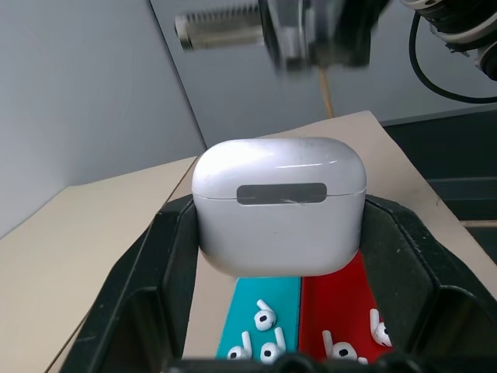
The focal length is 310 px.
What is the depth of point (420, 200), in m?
0.329
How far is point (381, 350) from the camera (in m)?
0.194
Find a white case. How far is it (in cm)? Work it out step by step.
Position in the image: (280, 201)
Edge pixels: (197, 207), (363, 206)
Size in the image = √((363 − 197)² + (207 − 206)²) = 166 px
Real size ≈ 4.7 cm
Distance from the camera = focal length × real size / size in the image = 310 × 4.7 / 166 = 8.8 cm
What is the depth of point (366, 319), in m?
0.217
